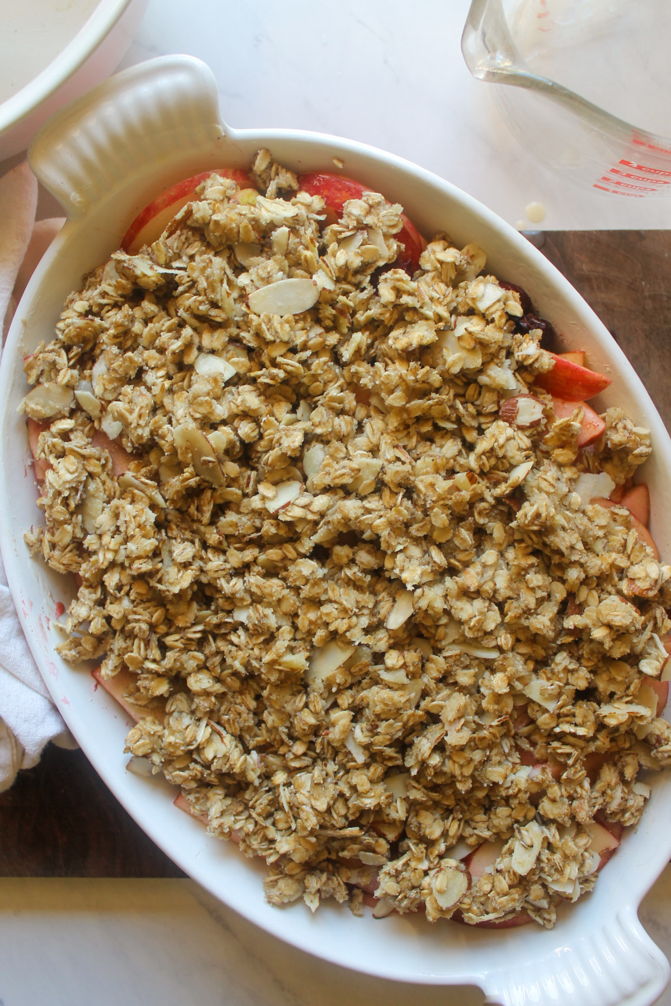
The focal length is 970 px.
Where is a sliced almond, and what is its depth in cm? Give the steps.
Location: (285, 298)
Edges: (249, 303), (318, 292)
Apparent span = √((318 - 249)² + (303 - 292)²) = 70 px
True span ≈ 2.4 cm
Distance = focal length · true span / apparent span = 970 · 2.4 / 70 = 33.3 cm
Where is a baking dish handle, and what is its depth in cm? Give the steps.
Location: (127, 130)
Edges: (38, 180), (213, 81)
Apparent span = √((213 - 38)² + (180 - 81)²) = 201 px
True span ≈ 6.8 cm
Distance = focal length · true span / apparent span = 970 · 6.8 / 201 = 32.8 cm
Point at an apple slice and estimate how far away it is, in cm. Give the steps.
Location: (171, 207)
Edges: (121, 242), (240, 168)
Apparent span = √((240 - 121)² + (242 - 168)²) = 140 px
True span ≈ 5.1 cm
Distance = focal length · true span / apparent span = 970 · 5.1 / 140 = 35.3 cm
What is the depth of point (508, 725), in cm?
32.7
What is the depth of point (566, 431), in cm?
33.4
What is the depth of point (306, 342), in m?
0.331
